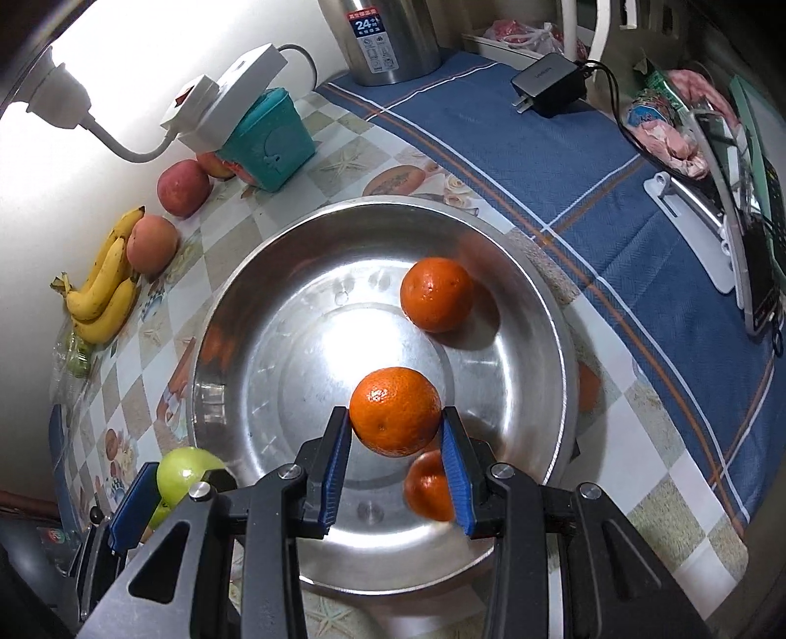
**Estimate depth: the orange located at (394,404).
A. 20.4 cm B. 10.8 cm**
B.

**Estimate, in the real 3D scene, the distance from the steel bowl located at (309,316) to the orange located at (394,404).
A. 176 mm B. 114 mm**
B.

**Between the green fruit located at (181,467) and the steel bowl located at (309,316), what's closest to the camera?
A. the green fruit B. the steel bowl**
A.

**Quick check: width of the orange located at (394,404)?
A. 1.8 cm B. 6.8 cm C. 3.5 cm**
C.

